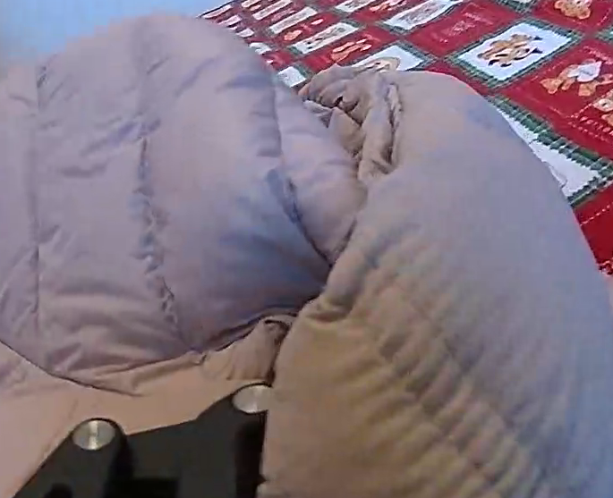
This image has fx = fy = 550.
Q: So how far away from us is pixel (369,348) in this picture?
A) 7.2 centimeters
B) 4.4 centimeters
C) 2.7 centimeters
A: A) 7.2 centimeters
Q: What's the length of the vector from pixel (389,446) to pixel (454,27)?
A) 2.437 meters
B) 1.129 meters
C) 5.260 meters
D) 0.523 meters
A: D) 0.523 meters
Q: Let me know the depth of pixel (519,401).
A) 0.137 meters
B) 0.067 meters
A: B) 0.067 meters
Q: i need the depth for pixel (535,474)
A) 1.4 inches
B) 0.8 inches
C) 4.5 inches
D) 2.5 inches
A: D) 2.5 inches
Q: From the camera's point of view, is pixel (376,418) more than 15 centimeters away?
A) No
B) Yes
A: A) No
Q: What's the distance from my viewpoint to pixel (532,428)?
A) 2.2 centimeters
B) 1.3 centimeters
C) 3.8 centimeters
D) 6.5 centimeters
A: D) 6.5 centimeters
